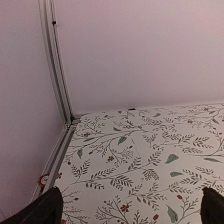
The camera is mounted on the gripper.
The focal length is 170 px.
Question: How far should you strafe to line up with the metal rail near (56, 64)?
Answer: Roughly 8 inches left for the metal rail near (56, 64).

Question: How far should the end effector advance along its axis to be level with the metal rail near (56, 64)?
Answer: Approximately 15 inches.

